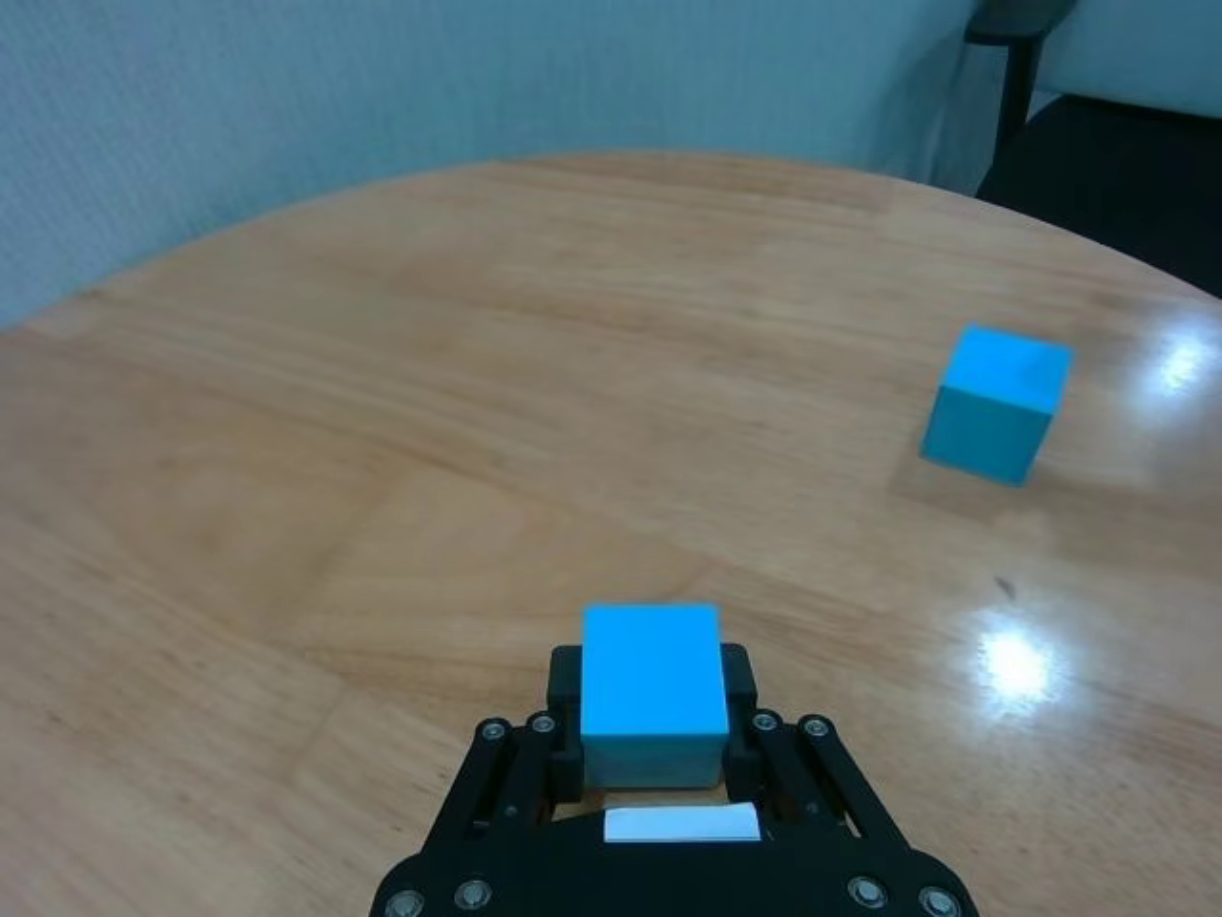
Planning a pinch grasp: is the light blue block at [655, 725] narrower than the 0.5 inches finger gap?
Nope.
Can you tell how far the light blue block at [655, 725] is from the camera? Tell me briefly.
Depth: 5.7 inches.
